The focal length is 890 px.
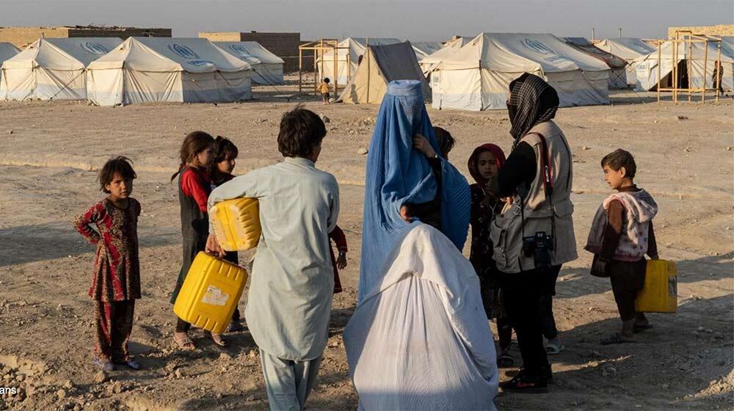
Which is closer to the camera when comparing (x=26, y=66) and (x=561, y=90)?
(x=561, y=90)

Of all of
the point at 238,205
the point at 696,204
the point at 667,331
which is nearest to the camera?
the point at 238,205

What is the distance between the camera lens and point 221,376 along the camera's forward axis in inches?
195

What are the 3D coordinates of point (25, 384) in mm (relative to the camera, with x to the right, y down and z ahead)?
(-1883, 985, 4922)

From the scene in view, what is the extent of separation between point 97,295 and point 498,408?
2260 mm

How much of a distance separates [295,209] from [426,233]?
1.96ft

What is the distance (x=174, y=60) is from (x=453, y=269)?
2713cm

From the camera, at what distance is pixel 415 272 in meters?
3.86

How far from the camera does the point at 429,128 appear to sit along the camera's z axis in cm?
416

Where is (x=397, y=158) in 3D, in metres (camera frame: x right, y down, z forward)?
(0.14, -0.21, 3.98)

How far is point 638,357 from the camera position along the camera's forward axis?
17.5 ft

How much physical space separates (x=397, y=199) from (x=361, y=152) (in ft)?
35.4

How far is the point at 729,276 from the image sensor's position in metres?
7.41

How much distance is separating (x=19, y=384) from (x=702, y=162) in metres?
11.8

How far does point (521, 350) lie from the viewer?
4727 mm

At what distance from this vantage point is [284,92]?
35875 millimetres

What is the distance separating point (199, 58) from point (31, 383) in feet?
89.1

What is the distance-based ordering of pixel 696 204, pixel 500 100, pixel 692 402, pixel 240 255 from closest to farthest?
pixel 692 402 → pixel 240 255 → pixel 696 204 → pixel 500 100

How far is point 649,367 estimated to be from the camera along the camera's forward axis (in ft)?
16.9

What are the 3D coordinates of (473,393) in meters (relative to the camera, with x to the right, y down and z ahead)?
(0.46, 0.81, 3.86)

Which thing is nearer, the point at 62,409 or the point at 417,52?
the point at 62,409

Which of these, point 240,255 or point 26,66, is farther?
point 26,66

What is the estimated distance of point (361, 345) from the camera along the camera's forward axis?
13.0 feet
